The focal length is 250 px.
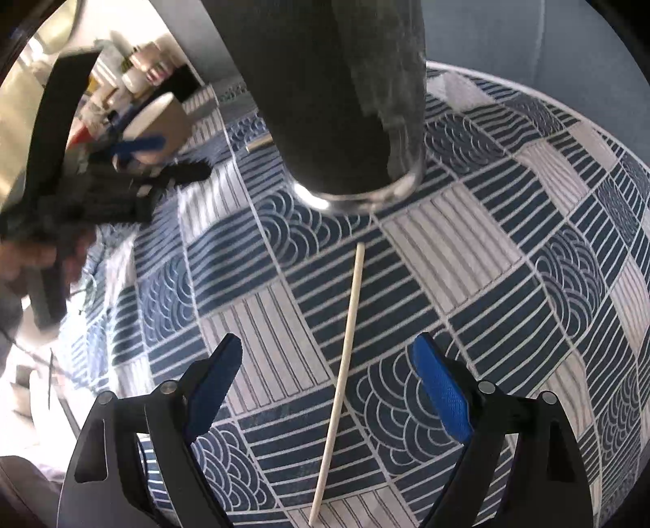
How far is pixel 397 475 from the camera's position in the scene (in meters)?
0.11

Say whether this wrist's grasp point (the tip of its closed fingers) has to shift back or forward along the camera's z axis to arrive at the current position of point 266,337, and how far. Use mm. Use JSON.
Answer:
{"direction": "forward", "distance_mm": 29}

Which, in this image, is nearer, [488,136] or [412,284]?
[412,284]

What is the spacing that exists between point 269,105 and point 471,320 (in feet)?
0.56

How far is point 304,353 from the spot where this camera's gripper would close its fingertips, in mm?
28

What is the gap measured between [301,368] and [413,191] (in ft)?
0.47

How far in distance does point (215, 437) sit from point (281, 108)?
0.715 ft

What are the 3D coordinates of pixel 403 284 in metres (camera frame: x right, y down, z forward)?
(0.049, 0.009, 0.149)

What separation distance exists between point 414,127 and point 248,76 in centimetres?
9.6

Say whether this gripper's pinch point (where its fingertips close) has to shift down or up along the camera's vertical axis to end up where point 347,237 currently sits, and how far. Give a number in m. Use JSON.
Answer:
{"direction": "up", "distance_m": 0.059}

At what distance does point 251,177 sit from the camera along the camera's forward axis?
215 mm

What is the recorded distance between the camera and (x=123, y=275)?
0.22 meters

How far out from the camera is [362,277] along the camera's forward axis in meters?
0.16

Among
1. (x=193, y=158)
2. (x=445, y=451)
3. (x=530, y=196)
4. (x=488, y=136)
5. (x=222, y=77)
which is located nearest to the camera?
(x=445, y=451)

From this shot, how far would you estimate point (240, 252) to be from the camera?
0.19 m

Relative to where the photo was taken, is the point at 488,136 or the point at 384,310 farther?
the point at 488,136

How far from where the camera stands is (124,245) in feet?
0.80

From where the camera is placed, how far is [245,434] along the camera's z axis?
0.14m

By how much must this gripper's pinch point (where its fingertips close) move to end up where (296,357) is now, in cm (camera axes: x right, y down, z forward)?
(-1.8, 1.8, 2.0)

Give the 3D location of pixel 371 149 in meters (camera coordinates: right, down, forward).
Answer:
(0.026, -0.068, 0.127)

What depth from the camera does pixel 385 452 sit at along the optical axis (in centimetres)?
11.4

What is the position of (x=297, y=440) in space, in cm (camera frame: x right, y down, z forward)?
(-1.7, 10.6, 12.9)

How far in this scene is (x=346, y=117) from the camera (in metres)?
0.11

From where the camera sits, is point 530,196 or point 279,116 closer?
point 279,116

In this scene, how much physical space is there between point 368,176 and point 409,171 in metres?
0.03

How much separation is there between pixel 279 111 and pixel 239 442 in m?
0.21

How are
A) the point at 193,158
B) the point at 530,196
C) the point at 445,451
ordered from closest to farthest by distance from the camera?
the point at 445,451
the point at 530,196
the point at 193,158
